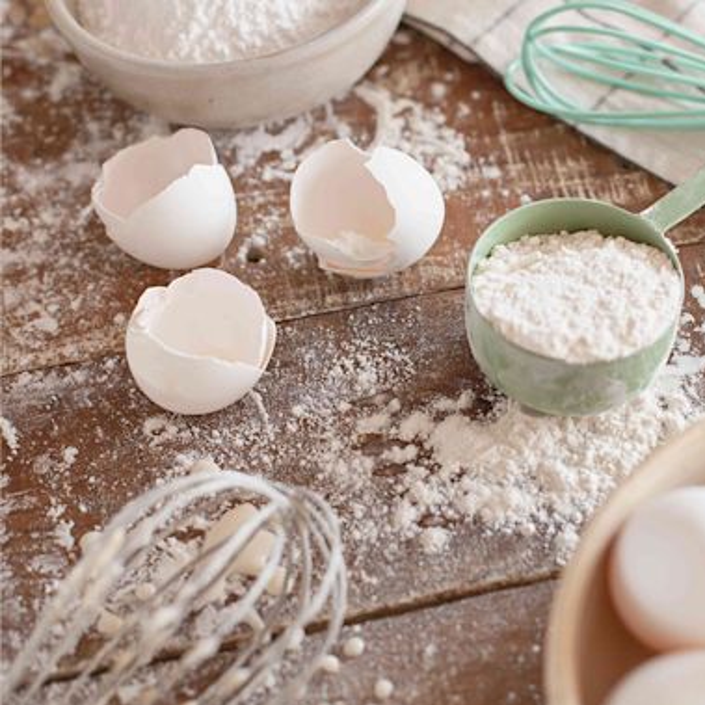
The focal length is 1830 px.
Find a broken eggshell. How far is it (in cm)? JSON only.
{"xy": [365, 209], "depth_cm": 59.1}
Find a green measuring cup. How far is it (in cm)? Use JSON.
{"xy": [611, 220], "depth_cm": 56.1}
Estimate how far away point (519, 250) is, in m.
0.557
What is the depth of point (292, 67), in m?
0.589
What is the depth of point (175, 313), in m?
0.559
